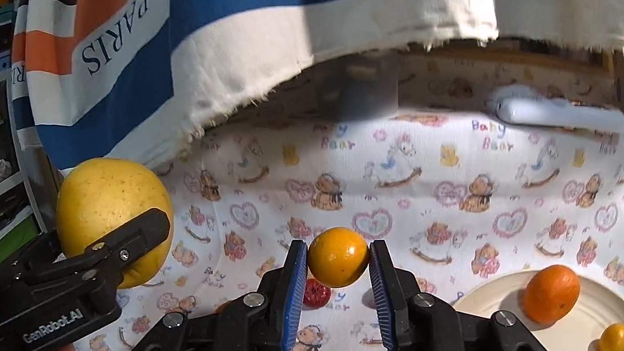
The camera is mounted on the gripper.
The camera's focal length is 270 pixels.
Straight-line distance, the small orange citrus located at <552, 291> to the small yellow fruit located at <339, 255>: 16 cm.
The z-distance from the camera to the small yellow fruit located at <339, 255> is 11 cm.
